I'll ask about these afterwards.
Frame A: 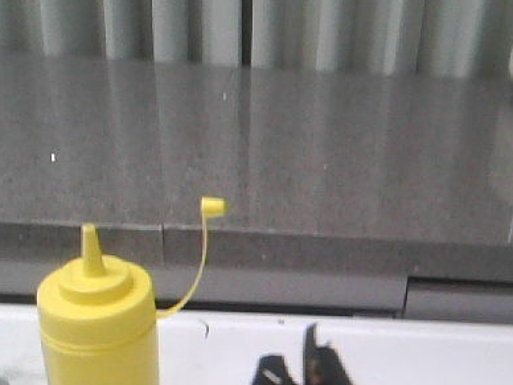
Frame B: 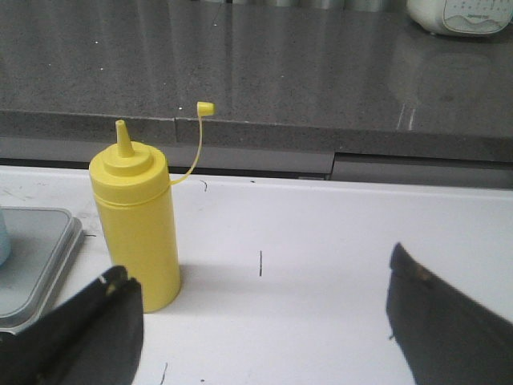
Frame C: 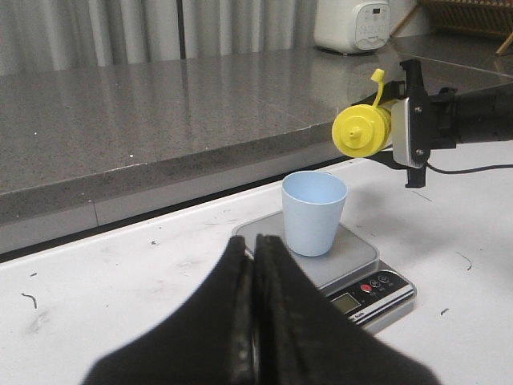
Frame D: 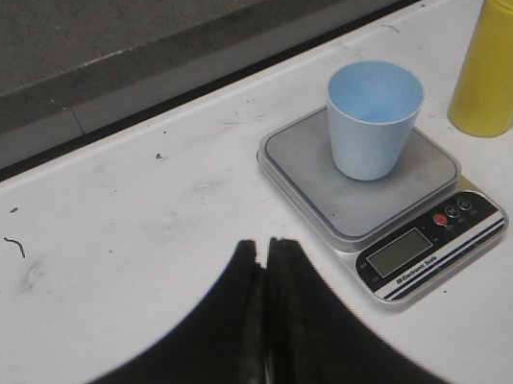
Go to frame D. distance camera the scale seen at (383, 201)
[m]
0.403 m
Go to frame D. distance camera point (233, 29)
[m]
0.520 m
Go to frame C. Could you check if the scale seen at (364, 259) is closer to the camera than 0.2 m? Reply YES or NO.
NO
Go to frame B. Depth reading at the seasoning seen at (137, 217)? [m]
0.318 m
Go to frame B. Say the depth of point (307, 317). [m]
0.405 m
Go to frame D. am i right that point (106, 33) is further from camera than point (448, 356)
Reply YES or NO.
YES
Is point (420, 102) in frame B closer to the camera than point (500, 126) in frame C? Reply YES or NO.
NO
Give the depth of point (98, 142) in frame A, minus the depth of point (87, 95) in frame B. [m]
0.201 m
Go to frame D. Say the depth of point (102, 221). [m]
0.462 m
